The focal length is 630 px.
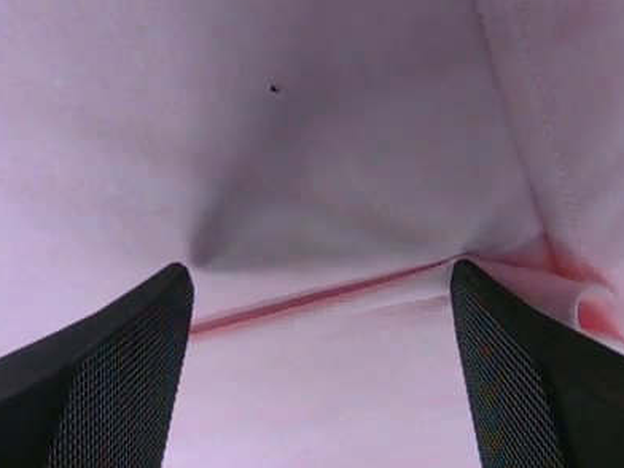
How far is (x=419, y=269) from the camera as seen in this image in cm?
14.6

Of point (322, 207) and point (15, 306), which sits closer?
point (322, 207)

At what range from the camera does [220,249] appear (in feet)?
0.495

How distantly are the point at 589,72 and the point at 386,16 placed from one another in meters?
0.036

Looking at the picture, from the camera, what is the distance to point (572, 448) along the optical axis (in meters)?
0.072

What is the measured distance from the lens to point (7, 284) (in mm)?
177

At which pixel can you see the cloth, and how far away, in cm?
(230, 48), 10.9 cm

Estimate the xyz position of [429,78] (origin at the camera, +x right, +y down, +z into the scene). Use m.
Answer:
(0.021, -0.027, 0.108)

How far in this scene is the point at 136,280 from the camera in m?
0.165

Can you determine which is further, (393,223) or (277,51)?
(393,223)

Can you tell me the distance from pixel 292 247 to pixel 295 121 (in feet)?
0.121

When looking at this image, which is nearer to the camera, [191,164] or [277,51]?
[277,51]

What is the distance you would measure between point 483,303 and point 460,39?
0.049 metres

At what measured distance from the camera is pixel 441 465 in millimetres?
233

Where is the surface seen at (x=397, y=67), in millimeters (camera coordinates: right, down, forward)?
(15, -29, 107)

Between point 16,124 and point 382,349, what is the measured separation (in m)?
0.107

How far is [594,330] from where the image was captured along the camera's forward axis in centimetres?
14.2

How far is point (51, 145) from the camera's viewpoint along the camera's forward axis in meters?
0.134
